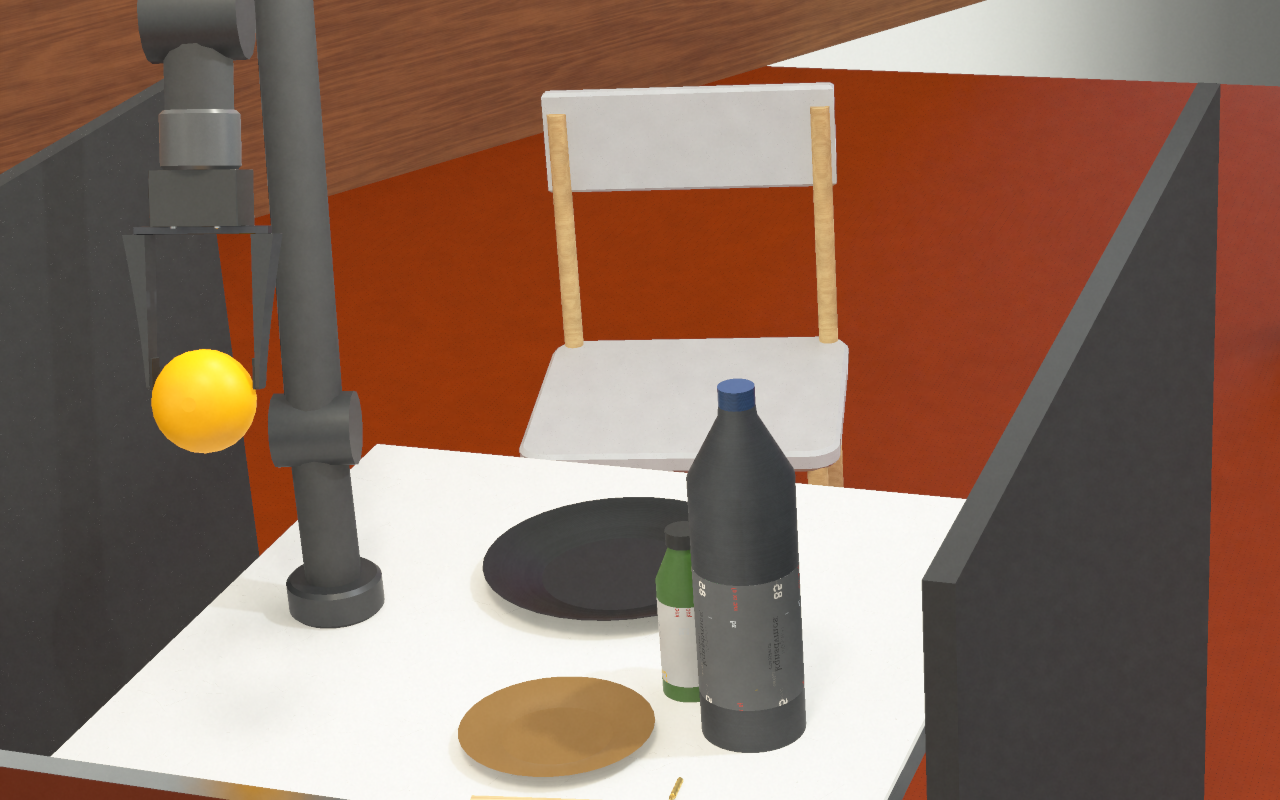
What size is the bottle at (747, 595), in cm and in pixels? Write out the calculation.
Actual size ≈ 31.8 cm
Edges: (734, 379), (757, 752)
Size in pixels = √((757 − 734)² + (752 − 379)²) = 374 px
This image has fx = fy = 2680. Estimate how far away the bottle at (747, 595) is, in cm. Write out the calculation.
Depth = focal length × actual size ÷ size in pixels = 2680 × 31.8 ÷ 374 = 227.9 cm
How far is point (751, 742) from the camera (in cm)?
221.0
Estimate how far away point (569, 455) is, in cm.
364.7
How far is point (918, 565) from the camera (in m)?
2.51
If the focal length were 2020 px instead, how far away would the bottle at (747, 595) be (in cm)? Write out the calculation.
Depth = focal length × actual size ÷ size in pixels = 2020 × 31.8 ÷ 374 = 171.8 cm
